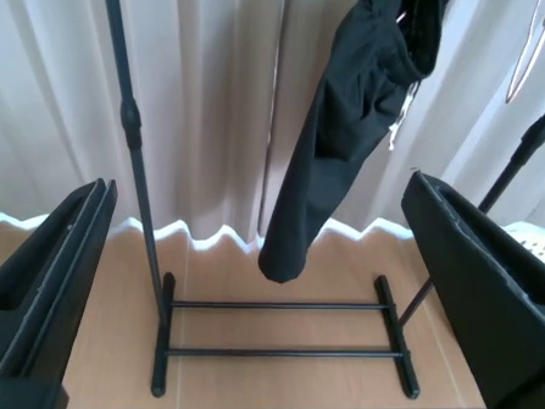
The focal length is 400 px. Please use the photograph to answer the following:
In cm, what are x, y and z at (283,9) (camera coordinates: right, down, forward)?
(2.6, -47.8, 98.4)

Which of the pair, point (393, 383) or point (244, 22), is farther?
point (393, 383)

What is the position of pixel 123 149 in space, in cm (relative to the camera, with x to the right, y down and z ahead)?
(-48.4, -17.8, 125.6)

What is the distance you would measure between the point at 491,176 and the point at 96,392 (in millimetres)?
1535

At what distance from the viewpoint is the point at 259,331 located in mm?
1362

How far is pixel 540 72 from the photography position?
4.012ft

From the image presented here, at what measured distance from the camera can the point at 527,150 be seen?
2.743 ft

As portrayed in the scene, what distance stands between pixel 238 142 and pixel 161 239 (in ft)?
1.862

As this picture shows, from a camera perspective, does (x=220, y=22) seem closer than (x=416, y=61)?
No

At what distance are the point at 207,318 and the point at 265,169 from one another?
1.819 feet

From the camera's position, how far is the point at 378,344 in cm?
137.9

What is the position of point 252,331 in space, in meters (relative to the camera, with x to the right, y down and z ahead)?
(-0.067, 0.437, 1.359)

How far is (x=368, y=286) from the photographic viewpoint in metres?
1.543

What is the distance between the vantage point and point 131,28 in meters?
0.962

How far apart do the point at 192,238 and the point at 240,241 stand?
7.85 inches

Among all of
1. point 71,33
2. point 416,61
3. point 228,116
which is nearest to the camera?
point 416,61

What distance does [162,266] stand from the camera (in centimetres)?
149.4

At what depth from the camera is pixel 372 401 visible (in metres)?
1.243

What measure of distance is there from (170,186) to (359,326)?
0.830 meters

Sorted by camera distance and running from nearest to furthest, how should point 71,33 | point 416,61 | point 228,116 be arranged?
point 416,61 → point 71,33 → point 228,116

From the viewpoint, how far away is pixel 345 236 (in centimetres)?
171.7

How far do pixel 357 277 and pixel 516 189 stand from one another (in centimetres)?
68.1
